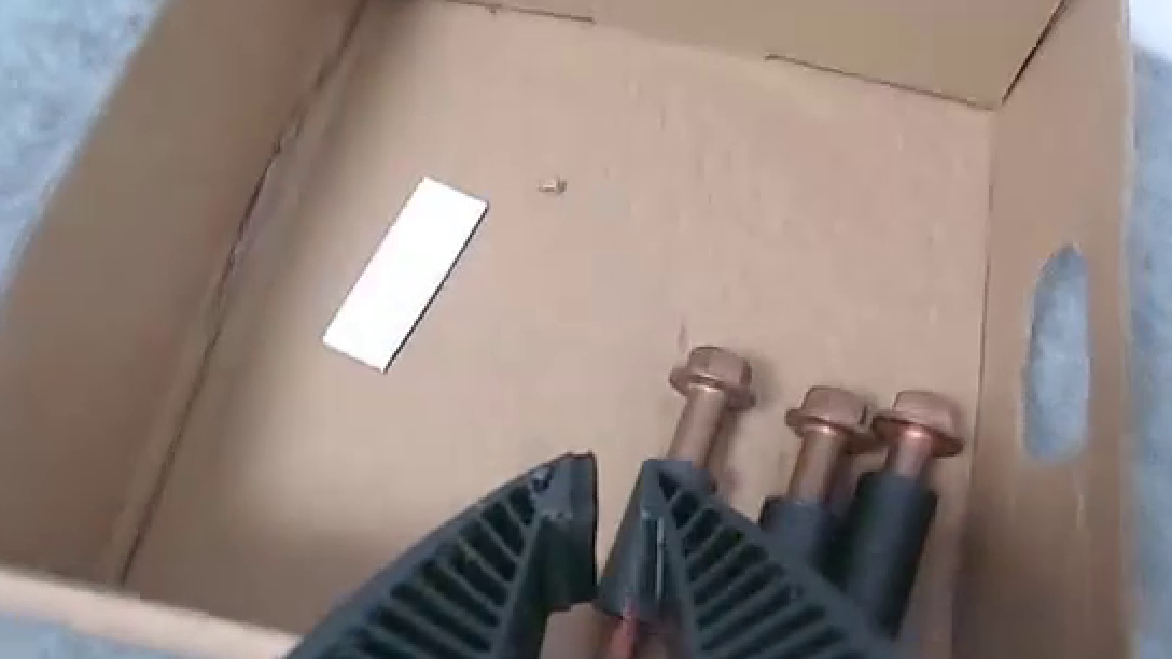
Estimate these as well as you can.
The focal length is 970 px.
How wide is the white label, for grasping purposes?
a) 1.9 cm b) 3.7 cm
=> a
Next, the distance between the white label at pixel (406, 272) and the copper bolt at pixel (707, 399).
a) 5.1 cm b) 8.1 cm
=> b
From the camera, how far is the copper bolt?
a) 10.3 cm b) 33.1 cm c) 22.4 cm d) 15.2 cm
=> c
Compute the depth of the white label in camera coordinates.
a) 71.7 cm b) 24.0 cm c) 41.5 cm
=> b
